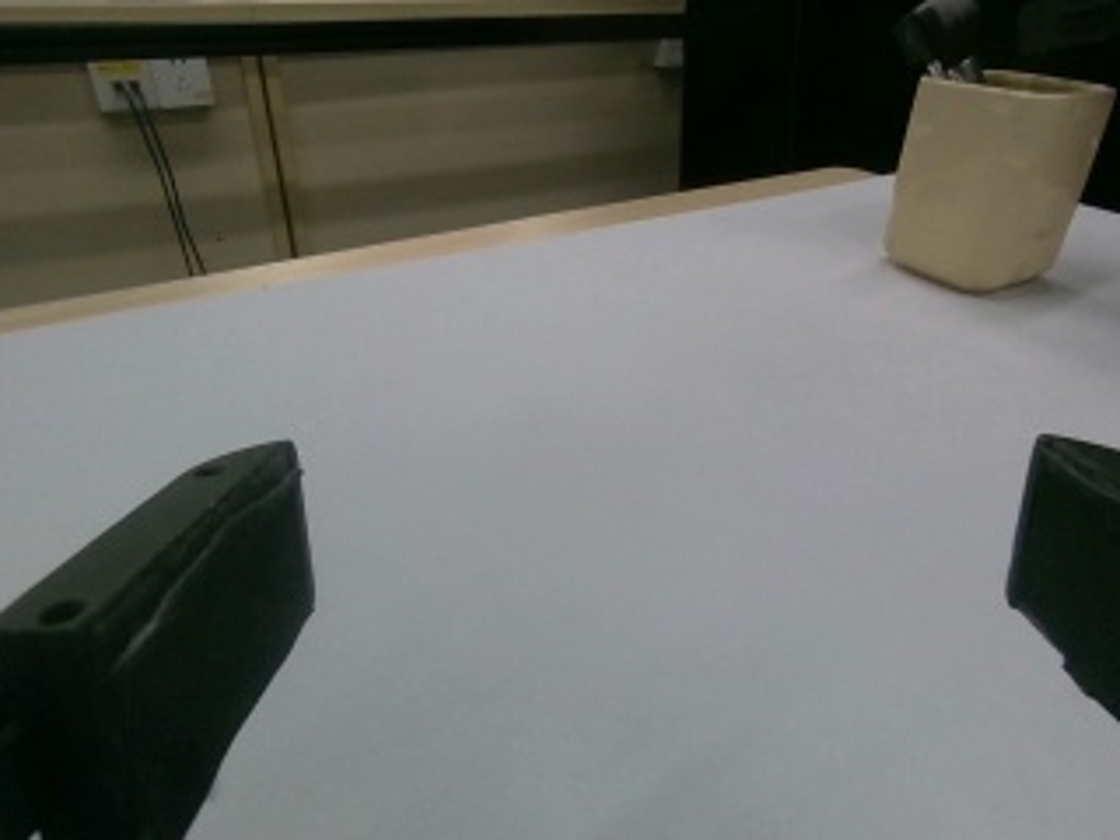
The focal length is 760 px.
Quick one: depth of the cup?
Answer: Around 15.4 inches.
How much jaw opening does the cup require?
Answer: About 3.8 inches across.
